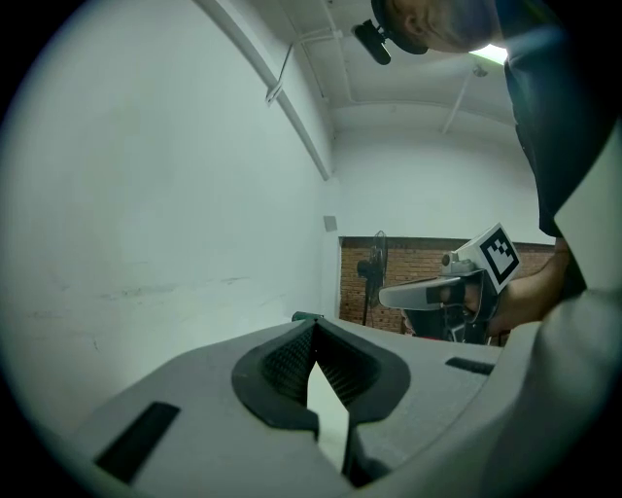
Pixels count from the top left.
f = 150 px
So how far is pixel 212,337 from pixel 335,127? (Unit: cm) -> 283.6cm.
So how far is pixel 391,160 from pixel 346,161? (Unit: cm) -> 63.2cm.
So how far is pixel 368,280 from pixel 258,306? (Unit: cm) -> 119.1cm.
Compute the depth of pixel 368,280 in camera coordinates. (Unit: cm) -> 148.5cm.
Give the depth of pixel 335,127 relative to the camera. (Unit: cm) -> 197.1cm.
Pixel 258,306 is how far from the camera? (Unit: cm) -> 67.5cm.
